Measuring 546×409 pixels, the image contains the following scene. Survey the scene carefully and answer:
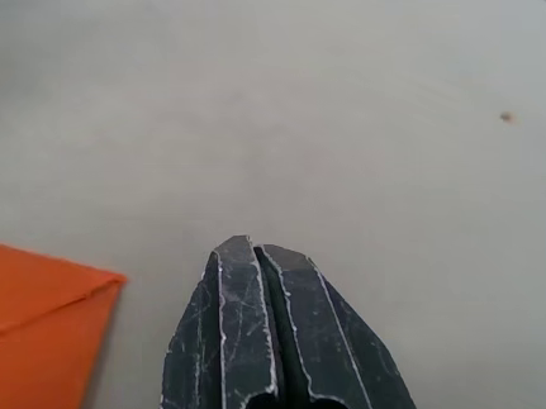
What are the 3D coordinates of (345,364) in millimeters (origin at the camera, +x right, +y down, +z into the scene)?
(9, 19, 62)

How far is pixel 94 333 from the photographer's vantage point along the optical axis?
0.089 metres

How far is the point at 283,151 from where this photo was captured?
13.9 cm

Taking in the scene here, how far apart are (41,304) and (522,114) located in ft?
0.443

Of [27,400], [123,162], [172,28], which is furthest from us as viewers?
[172,28]

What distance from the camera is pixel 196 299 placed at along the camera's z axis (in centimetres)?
7.2

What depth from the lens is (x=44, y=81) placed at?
0.130m

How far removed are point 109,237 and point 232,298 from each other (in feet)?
0.151

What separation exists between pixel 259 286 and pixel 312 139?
79mm

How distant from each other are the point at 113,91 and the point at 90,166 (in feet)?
0.090

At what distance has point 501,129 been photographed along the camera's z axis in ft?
0.456

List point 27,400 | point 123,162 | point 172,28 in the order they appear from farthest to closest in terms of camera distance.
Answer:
point 172,28 > point 123,162 > point 27,400

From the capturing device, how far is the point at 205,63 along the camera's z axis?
157mm

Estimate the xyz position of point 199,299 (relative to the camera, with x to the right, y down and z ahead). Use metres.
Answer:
(-0.011, 0.014, 0.072)

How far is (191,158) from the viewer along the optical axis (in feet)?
0.435

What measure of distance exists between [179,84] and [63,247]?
69mm

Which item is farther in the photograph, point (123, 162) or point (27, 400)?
point (123, 162)

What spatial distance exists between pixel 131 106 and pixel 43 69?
0.036 meters

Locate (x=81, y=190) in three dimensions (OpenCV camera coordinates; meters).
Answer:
(-0.044, -0.003, 0.111)

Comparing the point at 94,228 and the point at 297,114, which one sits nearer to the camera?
the point at 94,228

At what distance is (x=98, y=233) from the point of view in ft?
0.343

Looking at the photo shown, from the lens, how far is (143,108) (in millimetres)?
134

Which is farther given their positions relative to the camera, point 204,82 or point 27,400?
point 204,82
